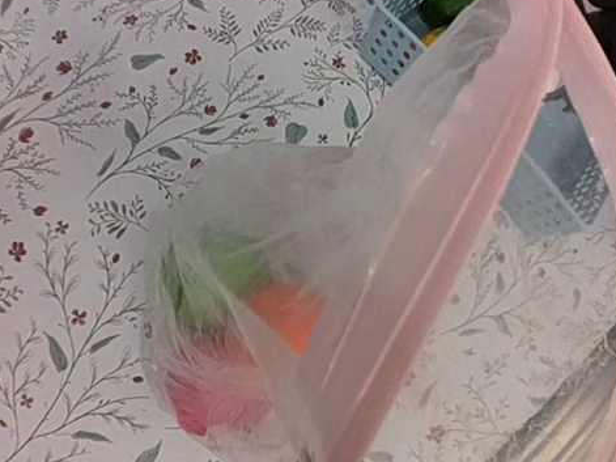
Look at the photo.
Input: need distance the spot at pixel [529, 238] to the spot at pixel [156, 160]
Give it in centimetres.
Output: 37.0 cm
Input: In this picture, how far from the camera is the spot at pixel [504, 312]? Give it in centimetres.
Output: 40.5 cm
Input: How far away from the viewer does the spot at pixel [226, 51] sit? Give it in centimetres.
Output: 39.9 cm
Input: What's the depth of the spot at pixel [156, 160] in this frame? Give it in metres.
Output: 0.364 m
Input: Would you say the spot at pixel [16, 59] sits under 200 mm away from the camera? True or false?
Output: false
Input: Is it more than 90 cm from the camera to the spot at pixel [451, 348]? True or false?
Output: false
